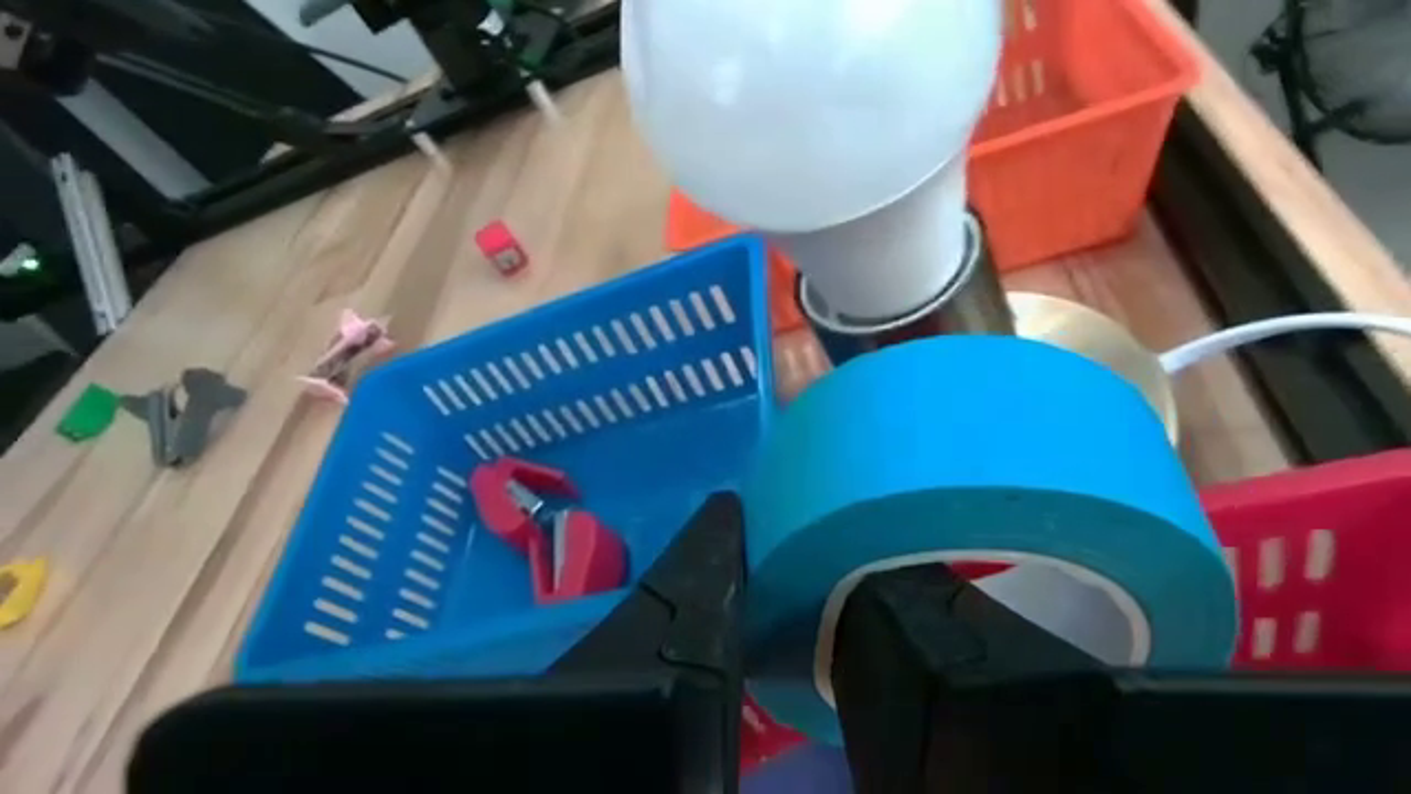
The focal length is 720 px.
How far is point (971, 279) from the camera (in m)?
0.134
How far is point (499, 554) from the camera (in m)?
0.249
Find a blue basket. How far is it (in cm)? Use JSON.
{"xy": [609, 387], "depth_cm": 25.1}
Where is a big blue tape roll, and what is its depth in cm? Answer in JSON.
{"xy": [973, 448], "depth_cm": 7.5}
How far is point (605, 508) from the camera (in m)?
0.242
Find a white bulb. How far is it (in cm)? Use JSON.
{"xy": [810, 98], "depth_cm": 9.7}
